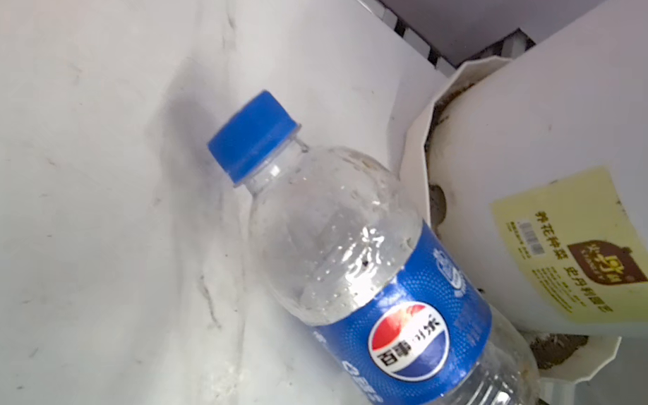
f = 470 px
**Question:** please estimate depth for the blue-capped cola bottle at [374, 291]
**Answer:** Seen from the camera, the blue-capped cola bottle at [374, 291] lies at a depth of 0.160 meters.

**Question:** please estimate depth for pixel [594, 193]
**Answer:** Seen from the camera, pixel [594, 193] lies at a depth of 0.190 meters.

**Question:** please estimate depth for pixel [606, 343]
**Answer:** Seen from the camera, pixel [606, 343] lies at a depth of 0.284 meters.

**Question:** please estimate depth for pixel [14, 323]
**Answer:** Seen from the camera, pixel [14, 323] lies at a depth of 0.140 meters.

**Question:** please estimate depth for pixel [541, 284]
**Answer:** Seen from the camera, pixel [541, 284] lies at a depth of 0.222 meters.

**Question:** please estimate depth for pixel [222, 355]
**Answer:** Seen from the camera, pixel [222, 355] lies at a depth of 0.180 meters.

